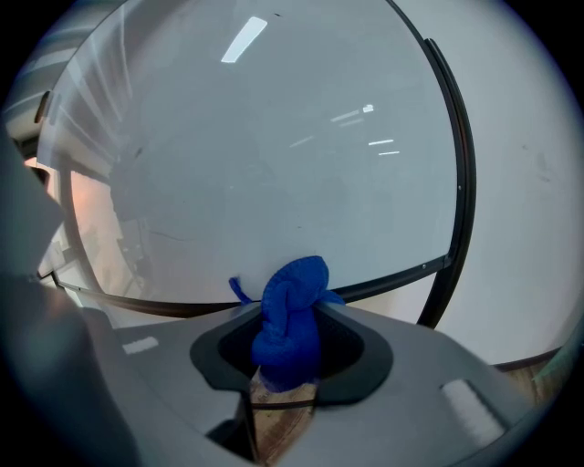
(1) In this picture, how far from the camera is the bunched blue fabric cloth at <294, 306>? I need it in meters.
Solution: Roughly 0.088 meters.
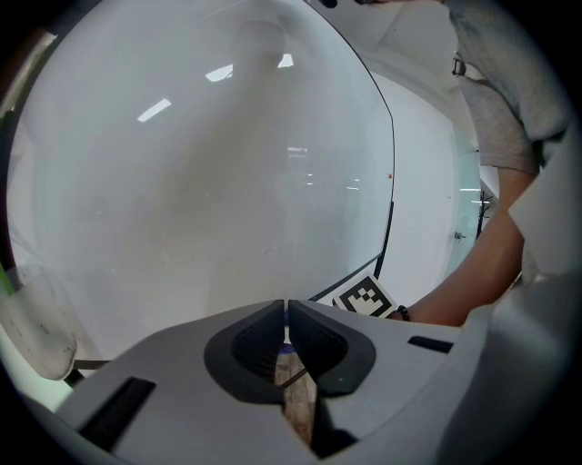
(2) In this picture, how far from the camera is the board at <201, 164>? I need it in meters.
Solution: Roughly 0.114 meters.
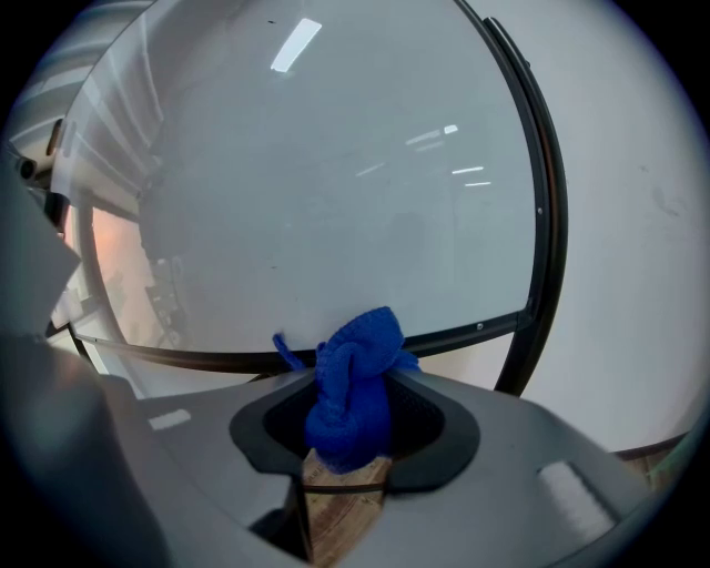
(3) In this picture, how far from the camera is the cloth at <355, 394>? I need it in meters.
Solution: Roughly 0.084 meters.
